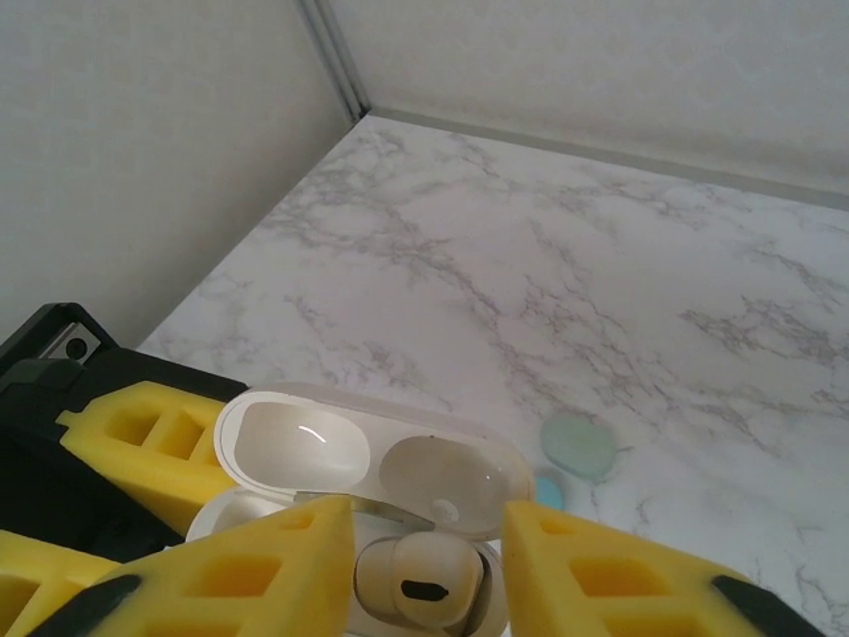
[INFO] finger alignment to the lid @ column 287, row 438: left by 0.03 m; up by 0.01 m
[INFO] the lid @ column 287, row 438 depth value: 0.10 m
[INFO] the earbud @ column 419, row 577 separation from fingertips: 0.01 m
